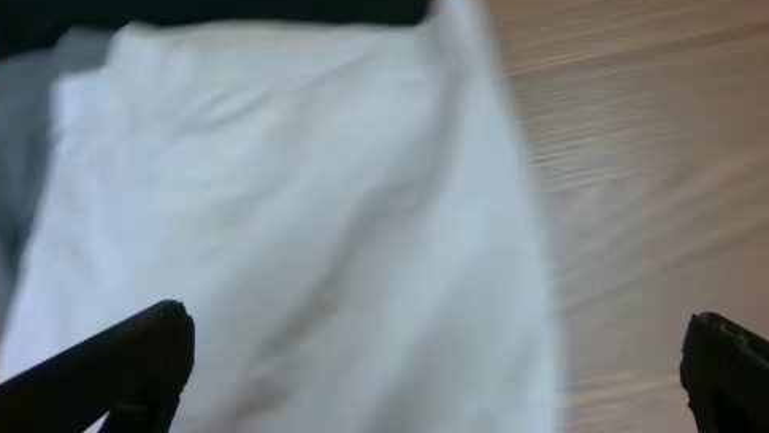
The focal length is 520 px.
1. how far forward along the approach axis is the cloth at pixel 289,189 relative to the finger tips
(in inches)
It's 7.6 in.
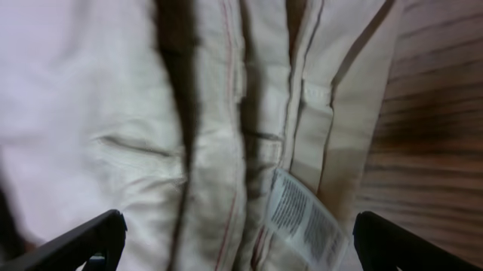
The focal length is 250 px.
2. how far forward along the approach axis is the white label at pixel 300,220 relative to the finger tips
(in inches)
It's 1.3 in.
